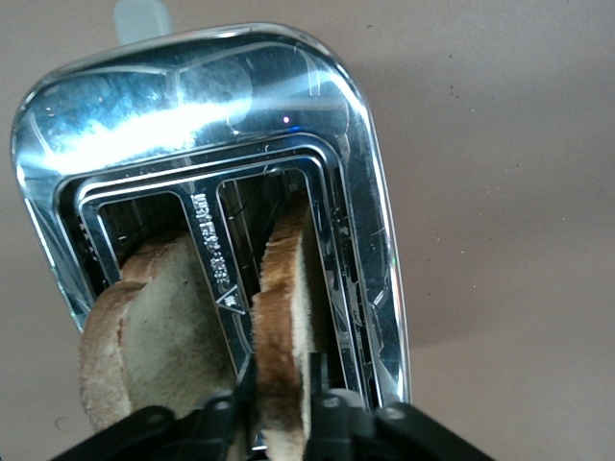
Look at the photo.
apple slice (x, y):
no apple slice visible
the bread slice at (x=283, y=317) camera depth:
12.8 centimeters
